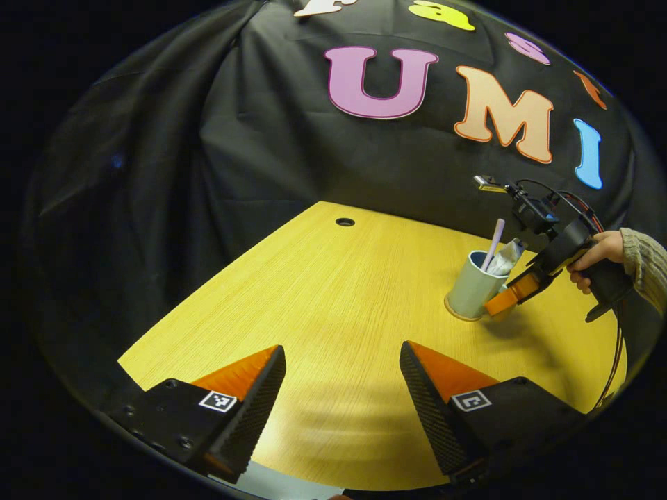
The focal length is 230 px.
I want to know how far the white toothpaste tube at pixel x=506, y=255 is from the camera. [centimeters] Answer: That's 25.9 cm.
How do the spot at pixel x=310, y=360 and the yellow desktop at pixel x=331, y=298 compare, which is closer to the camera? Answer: Pretty sure it's the spot at pixel x=310, y=360.
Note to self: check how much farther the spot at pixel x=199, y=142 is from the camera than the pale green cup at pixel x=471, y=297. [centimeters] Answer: Just about 24.1 cm.
